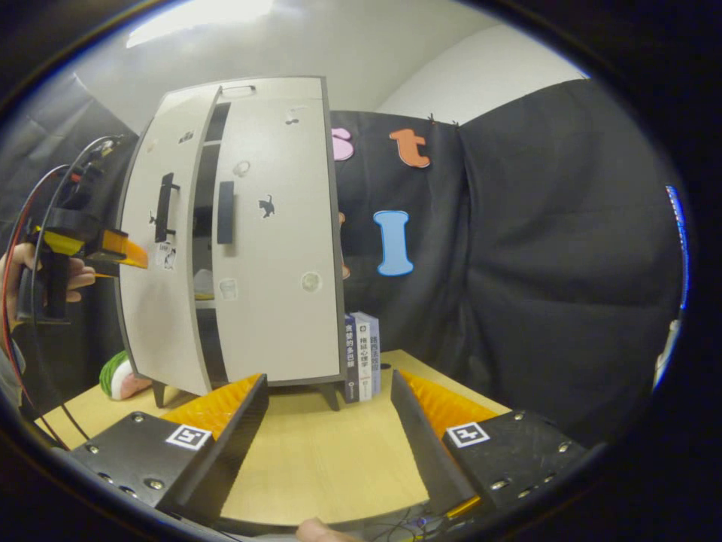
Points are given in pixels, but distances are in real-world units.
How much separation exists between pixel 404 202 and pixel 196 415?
1.110 metres

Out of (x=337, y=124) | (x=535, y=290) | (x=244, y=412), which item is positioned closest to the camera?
(x=244, y=412)

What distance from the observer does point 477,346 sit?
1.087 meters

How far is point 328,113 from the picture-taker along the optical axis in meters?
0.501

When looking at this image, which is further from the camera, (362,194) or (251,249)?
(362,194)

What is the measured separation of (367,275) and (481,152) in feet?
3.104

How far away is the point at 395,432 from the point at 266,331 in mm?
376

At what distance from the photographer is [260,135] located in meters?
0.448

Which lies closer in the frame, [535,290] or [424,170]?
[535,290]

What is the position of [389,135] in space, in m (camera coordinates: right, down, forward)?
(0.172, -0.773, 1.046)

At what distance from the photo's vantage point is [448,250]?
1.100m

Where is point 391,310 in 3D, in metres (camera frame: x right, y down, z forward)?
(0.139, 0.199, 1.065)

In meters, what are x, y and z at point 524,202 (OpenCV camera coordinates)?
(0.720, -0.334, 0.830)

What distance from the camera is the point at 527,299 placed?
0.844 meters

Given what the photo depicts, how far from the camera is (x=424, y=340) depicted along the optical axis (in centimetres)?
114.8

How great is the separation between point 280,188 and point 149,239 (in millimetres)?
298

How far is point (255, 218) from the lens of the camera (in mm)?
456

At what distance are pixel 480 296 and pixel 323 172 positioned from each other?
0.976 m

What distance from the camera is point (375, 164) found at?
102.7cm

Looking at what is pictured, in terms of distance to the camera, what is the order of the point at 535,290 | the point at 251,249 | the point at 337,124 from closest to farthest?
the point at 251,249
the point at 535,290
the point at 337,124

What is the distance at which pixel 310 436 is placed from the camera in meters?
0.380

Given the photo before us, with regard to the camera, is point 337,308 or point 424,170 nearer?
point 337,308

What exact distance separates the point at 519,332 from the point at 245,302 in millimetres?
1058
